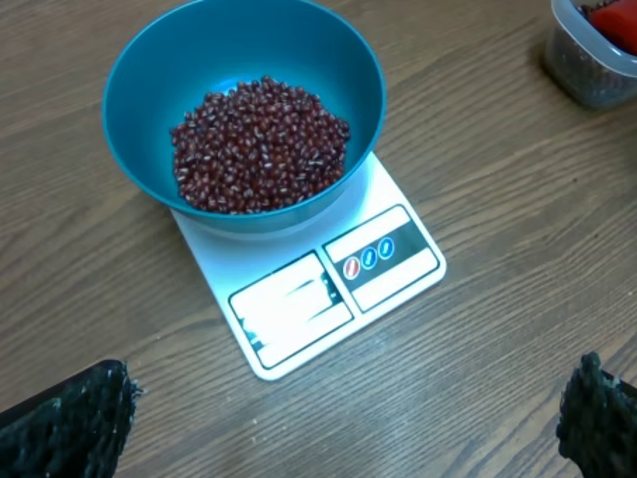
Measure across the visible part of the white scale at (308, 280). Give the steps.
True size: about 15.0 cm
Edges: (217, 299), (408, 203)
Apparent size = sqrt((408 - 217)^2 + (299 - 203)^2) = 214 px
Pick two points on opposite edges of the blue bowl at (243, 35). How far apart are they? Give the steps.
True size: about 16.3 cm
Edges: (126, 47), (360, 164)
Apparent size = sqrt((360 - 126)^2 + (164 - 47)^2) = 262 px
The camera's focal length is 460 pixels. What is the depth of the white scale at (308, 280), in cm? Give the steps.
Depth = focal length * true size / apparent size = 460 * 15.0 / 214 = 32.2 cm
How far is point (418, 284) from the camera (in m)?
0.322
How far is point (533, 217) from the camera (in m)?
0.364
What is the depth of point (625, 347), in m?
0.326
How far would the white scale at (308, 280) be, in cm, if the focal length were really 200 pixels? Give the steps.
Depth = focal length * true size / apparent size = 200 * 15.0 / 214 = 14.0 cm
